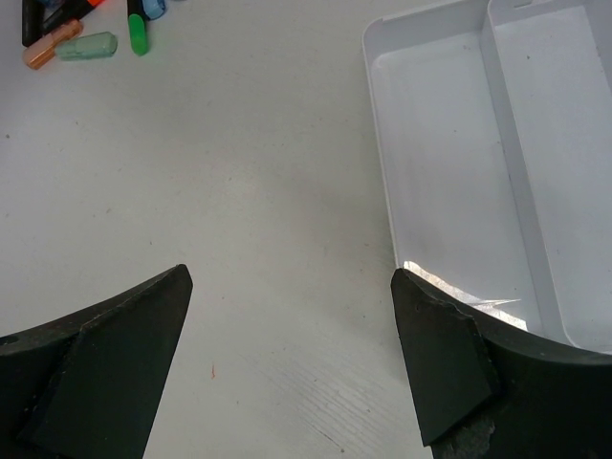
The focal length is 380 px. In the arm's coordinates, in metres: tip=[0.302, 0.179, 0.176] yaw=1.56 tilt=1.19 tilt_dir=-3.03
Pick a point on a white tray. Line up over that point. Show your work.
White tray: pixel (500, 205)
Where the gripper would land: (353, 310)
Offset right in the picture ~ 0.115 m
Offset up in the picture ~ 0.076 m
Picture right, in the arm's axes = (cos(yaw), sin(yaw)) = (cos(1.56), sin(1.56)) = (0.011, 1.000)
Picture up, in the arm's axes = (-sin(yaw), cos(yaw)) = (-1.000, 0.011)
Move = offset right * picture right + offset up * picture up = 0.115 * (0.011, 1.000) + 0.076 * (-1.000, 0.011) = (-0.075, 0.116) m
Goal = tip + move = (0.302, 0.179) + (-0.075, 0.116) = (0.227, 0.295) m
Length of the move = sqrt((-0.075)**2 + 0.116**2) = 0.138 m
Lined up before moving (within 0.02 m)? 0.138 >= 0.02, so no
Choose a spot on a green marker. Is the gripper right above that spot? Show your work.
Green marker: pixel (137, 19)
Where the gripper would land: (353, 310)
Offset right in the picture ~ -0.224 m
Offset up in the picture ~ 0.313 m
Picture right, in the arm's axes = (cos(yaw), sin(yaw)) = (cos(1.56), sin(1.56)) = (0.011, 1.000)
Picture up, in the arm's axes = (-sin(yaw), cos(yaw)) = (-1.000, 0.011)
Move = offset right * picture right + offset up * picture up = -0.224 * (0.011, 1.000) + 0.313 * (-1.000, 0.011) = (-0.315, -0.221) m
Goal = tip + move = (0.302, 0.179) + (-0.315, -0.221) = (-0.013, -0.042) m
Length of the move = sqrt((-0.315)**2 + (-0.221)**2) = 0.385 m
Lined up (within 0.02 m)? 0.385 >= 0.02, so no
